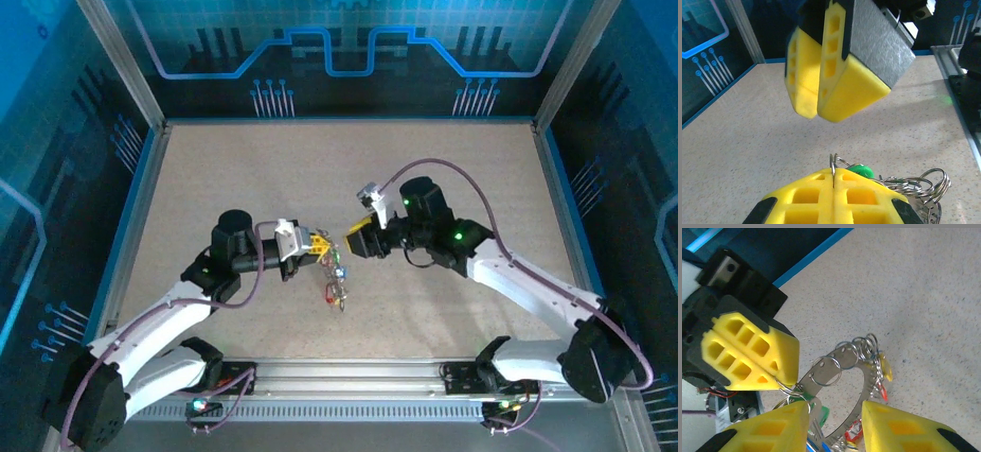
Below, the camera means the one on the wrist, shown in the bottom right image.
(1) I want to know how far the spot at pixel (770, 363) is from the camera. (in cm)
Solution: About 11.6 cm.
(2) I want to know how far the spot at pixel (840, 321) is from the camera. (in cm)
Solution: About 41.4 cm.
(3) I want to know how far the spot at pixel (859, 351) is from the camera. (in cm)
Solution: About 15.3 cm.
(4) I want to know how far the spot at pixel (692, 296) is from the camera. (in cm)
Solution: About 13.4 cm.
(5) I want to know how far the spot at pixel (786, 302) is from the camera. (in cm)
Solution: About 54.2 cm.
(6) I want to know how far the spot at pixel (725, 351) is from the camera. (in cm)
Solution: About 11.9 cm.
